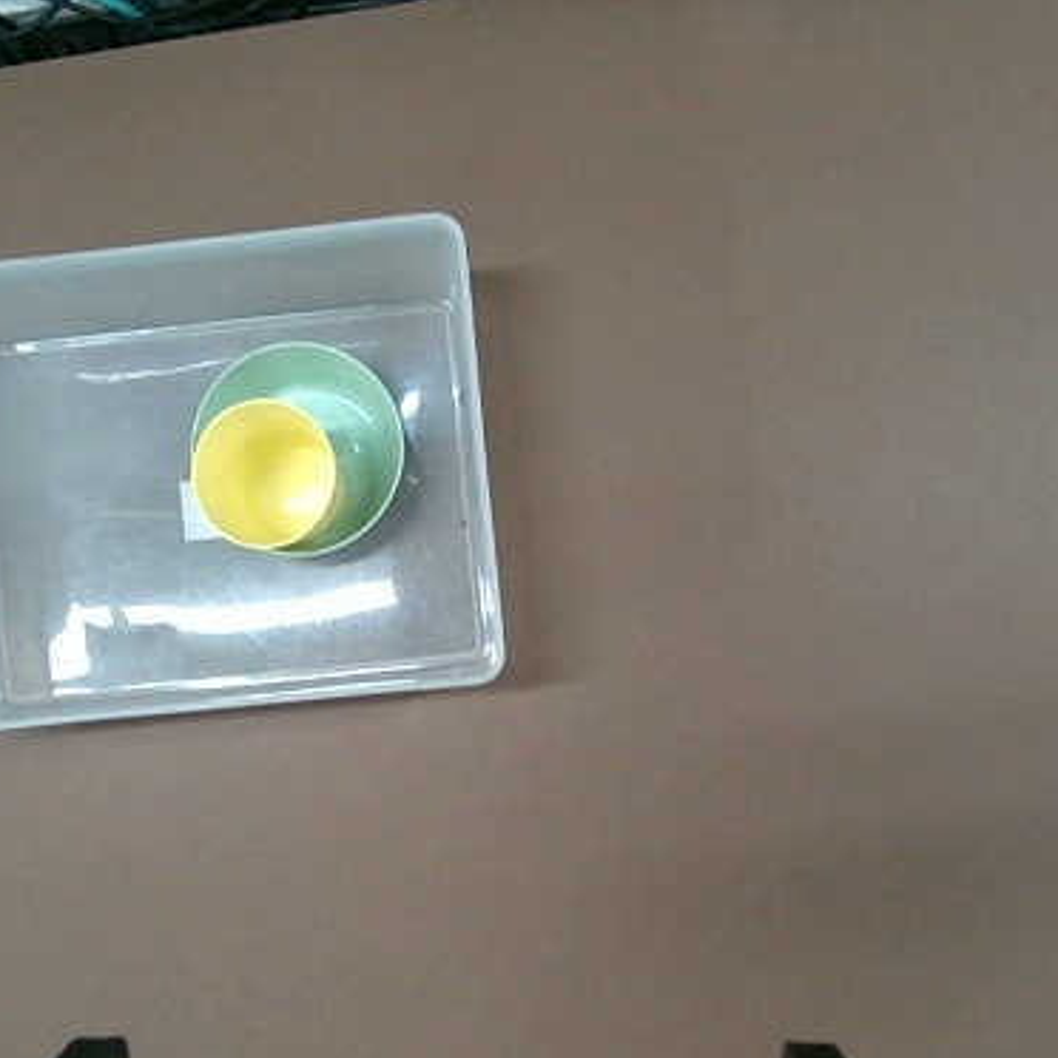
Q1. How much is the width of the yellow cup located at (263, 467)?
A. 10 inches B. 3 inches C. 2 inches D. 6 inches
A1. B

